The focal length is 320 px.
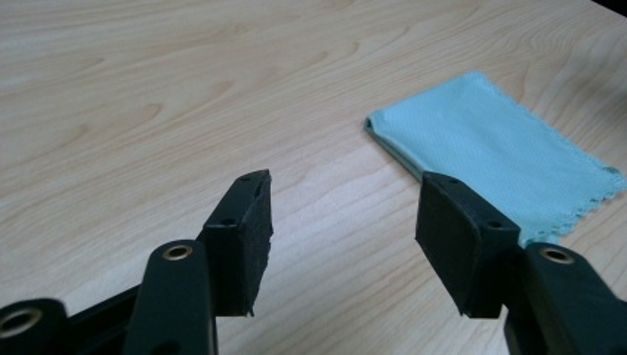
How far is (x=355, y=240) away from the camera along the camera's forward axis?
16.6 cm

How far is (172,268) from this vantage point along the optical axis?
6.3cm

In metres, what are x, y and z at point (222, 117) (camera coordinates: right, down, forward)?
(-0.058, -0.039, 0.206)

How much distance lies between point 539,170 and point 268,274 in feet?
0.615

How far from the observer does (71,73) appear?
0.698ft

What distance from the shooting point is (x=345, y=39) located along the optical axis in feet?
0.910

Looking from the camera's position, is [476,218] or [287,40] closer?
[476,218]

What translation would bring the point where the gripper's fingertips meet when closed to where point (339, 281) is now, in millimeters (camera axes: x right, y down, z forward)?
(3, 42, 39)

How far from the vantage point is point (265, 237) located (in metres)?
0.091

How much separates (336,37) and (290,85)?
0.258ft

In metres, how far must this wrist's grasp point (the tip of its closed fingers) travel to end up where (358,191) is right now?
0.072

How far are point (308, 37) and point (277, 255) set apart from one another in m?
0.195

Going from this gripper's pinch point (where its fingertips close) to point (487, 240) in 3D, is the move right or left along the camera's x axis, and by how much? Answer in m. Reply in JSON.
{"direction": "right", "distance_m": 0.028}

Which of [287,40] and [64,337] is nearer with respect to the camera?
[64,337]

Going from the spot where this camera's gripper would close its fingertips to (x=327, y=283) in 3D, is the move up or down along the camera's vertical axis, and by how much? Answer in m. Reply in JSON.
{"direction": "down", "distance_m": 0.042}

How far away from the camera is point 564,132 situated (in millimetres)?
238

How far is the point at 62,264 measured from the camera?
0.465ft

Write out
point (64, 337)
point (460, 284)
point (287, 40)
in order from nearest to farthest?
point (64, 337)
point (460, 284)
point (287, 40)

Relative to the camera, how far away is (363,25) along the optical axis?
0.294 metres

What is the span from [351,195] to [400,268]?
0.153 ft

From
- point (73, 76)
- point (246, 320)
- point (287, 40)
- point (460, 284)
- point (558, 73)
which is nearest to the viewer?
point (460, 284)

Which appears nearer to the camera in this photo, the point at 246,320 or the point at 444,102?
the point at 246,320

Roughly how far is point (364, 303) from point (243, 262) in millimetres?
93

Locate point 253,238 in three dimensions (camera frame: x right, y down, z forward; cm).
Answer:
(-1.5, 1.5, 7.9)

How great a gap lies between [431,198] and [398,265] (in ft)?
0.263

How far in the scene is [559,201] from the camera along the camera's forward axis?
0.647ft

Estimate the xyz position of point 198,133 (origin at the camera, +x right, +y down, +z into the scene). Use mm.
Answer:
(-70, -27, 196)
